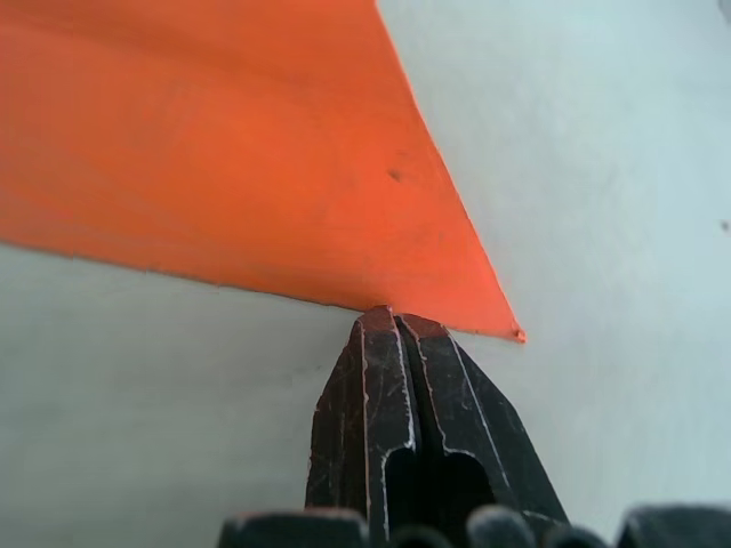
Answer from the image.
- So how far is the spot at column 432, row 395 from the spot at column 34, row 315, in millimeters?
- 73mm
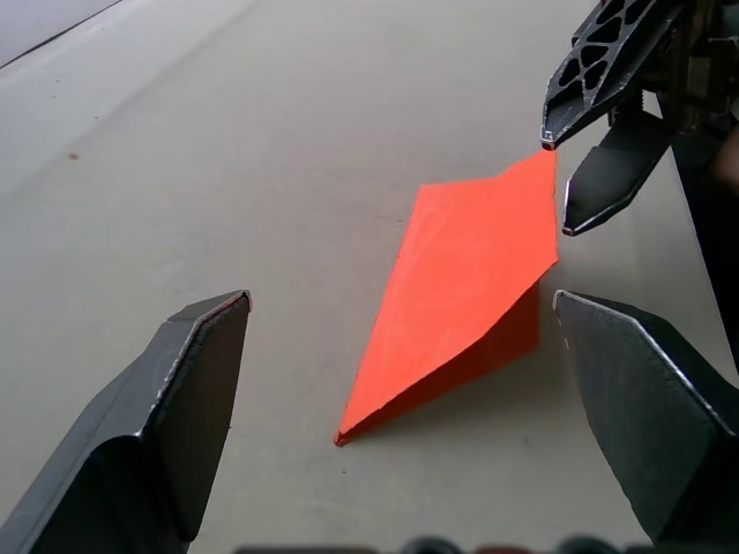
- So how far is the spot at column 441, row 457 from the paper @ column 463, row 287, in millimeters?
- 68mm
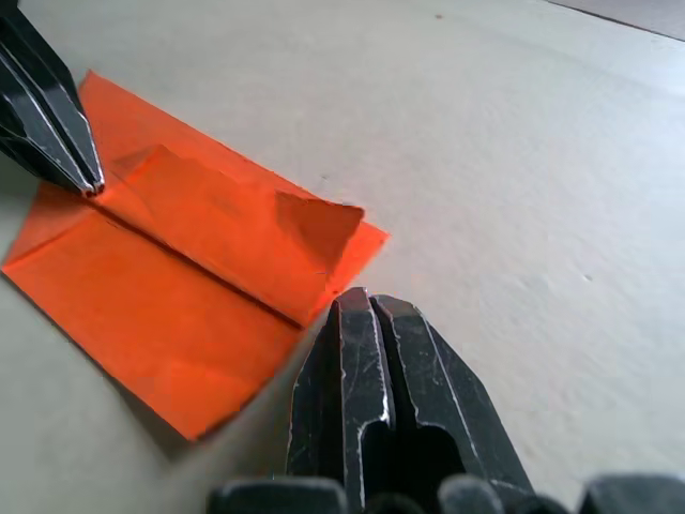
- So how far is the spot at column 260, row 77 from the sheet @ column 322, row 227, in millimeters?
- 91mm
